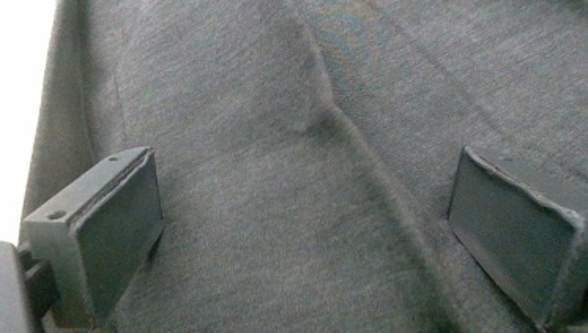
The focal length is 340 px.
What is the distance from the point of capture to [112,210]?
7.7cm

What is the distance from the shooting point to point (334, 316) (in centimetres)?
9.3

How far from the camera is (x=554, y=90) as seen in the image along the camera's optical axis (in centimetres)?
12.6

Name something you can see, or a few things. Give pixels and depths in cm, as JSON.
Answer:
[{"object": "cloth", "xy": [281, 175], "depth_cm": 12.2}]

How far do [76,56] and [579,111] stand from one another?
0.702ft

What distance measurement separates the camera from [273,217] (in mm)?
112

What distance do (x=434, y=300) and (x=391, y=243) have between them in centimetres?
1.8

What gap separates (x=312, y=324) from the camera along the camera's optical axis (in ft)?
0.304

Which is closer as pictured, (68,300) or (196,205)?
(68,300)

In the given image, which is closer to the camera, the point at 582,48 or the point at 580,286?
the point at 580,286

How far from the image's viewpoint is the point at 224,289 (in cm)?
9.8

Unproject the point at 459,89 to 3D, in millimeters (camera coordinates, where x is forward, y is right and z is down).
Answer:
(135, 64, -30)

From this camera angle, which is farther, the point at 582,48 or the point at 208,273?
the point at 582,48

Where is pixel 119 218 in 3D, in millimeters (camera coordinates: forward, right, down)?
(80, -42, 12)

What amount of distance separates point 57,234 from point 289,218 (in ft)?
0.212

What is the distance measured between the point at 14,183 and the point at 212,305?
89 mm

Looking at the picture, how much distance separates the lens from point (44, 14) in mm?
171

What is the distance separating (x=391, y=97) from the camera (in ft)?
0.460
